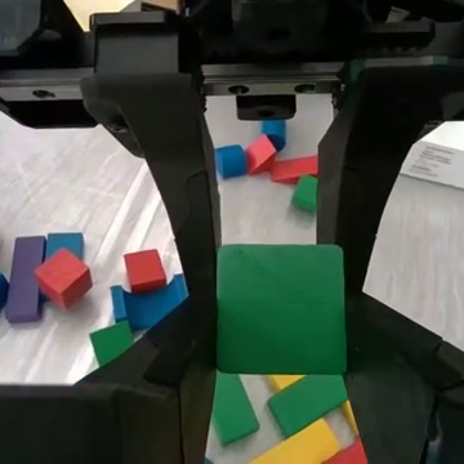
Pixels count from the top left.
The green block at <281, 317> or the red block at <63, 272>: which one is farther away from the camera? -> the red block
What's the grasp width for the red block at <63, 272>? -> about 0.04 metres
